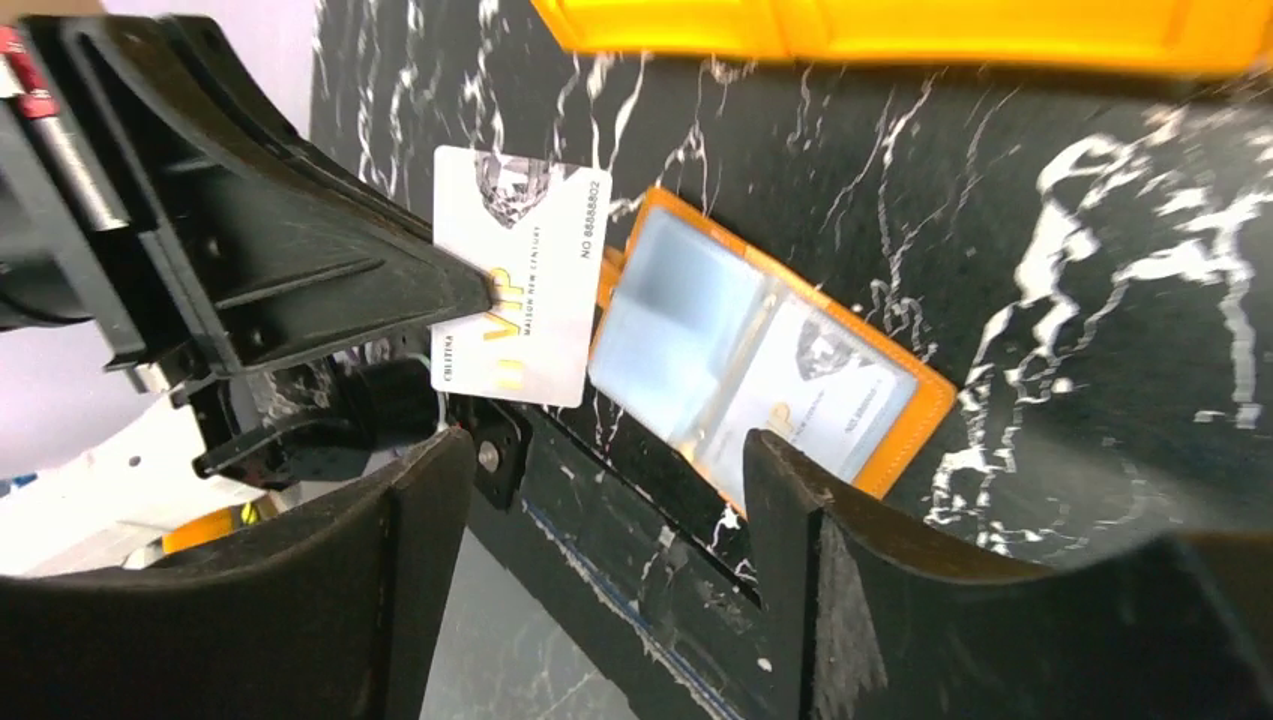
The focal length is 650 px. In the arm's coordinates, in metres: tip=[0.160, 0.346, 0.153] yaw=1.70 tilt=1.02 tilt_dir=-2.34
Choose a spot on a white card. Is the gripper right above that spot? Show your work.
White card: at (518, 206)
Where the gripper would land: (860, 379)
Error right in the image ≈ -0.063 m
Error up in the image ≈ 0.060 m
Image right, in the arm's axes = (cos(yaw), sin(yaw)) = (cos(1.70), sin(1.70)) = (-0.129, 0.992)
Image up, in the arm's axes = (-sin(yaw), cos(yaw)) = (-0.992, -0.129)
Move = error right × image right + error up × image up = -0.063 × (-0.129, 0.992) + 0.060 × (-0.992, -0.129) = (-0.051, -0.070) m
New position = tip + move = (0.160, 0.346) + (-0.051, -0.070) = (0.109, 0.276) m
Length of the move = √((-0.051)² + (-0.070)²) = 0.087 m
Lined up (within 0.02 m)? 0.087 ≥ 0.02, so no
